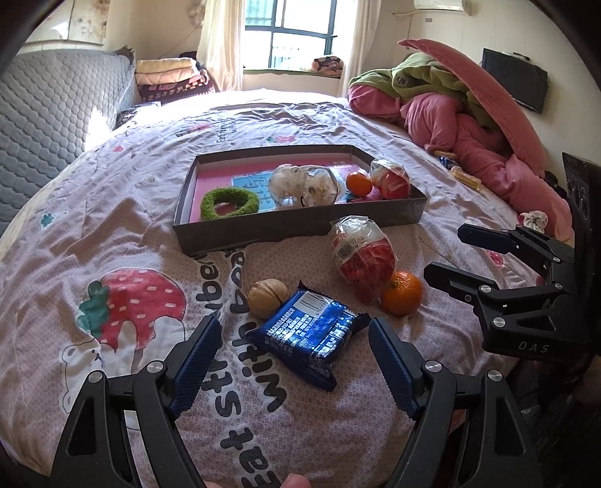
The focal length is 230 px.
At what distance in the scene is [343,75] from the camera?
228.4 centimetres

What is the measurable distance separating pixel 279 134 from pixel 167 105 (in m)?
1.07

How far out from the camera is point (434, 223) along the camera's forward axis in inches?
11.01

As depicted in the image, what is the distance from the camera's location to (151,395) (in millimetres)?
55

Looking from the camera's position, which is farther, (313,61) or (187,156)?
(313,61)

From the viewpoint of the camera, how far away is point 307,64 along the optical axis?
2.23 m

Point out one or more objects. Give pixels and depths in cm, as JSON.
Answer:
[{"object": "blue snack pack", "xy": [313, 340], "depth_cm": 14.1}, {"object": "box tray", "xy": [300, 225], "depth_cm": 23.5}]

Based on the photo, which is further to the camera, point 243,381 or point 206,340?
point 243,381

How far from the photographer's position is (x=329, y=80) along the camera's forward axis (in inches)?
93.39

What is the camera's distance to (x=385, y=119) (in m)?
0.86

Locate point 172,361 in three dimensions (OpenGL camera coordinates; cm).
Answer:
(-4.8, -4.0, -7.4)

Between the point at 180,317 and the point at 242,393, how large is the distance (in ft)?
0.25

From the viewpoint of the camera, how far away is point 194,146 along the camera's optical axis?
44.8 cm

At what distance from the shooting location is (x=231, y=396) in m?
0.13

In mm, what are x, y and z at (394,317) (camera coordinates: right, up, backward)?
(83, -51, -180)

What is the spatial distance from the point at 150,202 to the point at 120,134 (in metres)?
0.61

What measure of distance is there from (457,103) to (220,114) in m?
0.86

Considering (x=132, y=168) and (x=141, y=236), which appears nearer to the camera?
(x=141, y=236)
